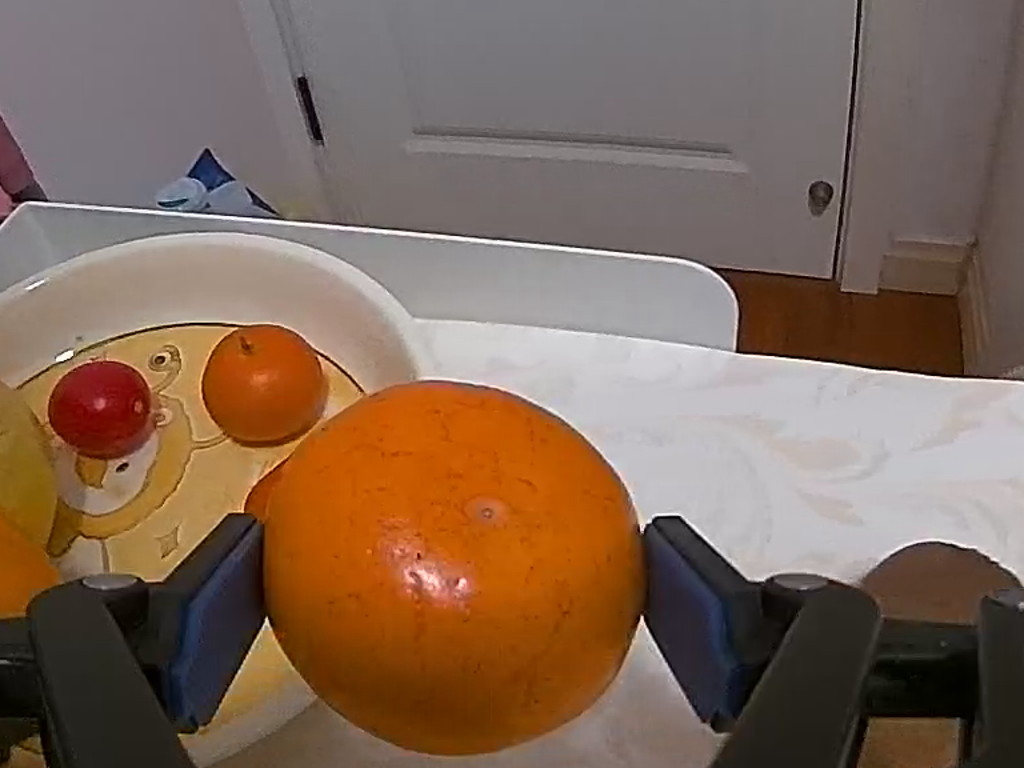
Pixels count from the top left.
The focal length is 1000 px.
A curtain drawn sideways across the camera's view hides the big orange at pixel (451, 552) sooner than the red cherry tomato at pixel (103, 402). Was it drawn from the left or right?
right
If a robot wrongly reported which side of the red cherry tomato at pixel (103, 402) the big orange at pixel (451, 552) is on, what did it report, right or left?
left
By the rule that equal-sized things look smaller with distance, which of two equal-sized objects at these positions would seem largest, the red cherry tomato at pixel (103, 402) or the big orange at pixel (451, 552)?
the big orange
